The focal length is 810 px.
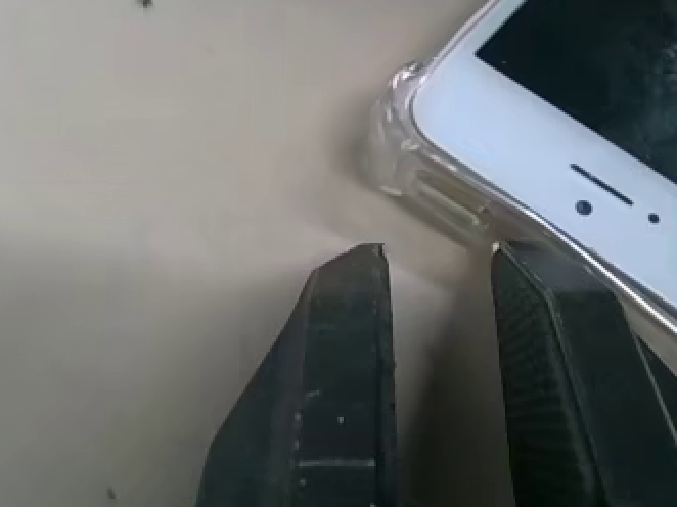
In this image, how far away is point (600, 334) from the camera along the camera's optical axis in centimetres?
7.8

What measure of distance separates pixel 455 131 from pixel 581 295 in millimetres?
30

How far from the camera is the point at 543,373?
7.7 centimetres

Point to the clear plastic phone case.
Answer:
[410,156]

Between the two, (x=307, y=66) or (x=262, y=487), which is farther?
(x=307, y=66)

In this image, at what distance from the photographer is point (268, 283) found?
0.333 ft

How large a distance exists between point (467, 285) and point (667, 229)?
1.03 inches

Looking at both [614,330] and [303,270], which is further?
[303,270]

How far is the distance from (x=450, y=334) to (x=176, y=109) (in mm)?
49

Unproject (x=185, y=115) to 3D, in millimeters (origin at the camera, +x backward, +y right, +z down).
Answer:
(-112, -21, -19)

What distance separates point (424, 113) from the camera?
0.105 m

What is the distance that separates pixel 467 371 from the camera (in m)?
0.099

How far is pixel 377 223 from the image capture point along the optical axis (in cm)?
10.7

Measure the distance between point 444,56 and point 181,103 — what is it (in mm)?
37

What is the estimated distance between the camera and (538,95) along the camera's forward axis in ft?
0.357

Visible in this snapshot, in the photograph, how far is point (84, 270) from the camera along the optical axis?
100 millimetres

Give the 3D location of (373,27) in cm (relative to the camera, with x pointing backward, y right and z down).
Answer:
(-12.2, 0.5, -3.4)
